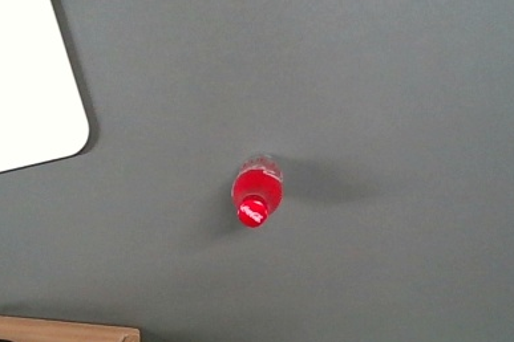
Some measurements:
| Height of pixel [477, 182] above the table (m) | 0.000 |
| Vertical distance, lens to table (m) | 0.615 |
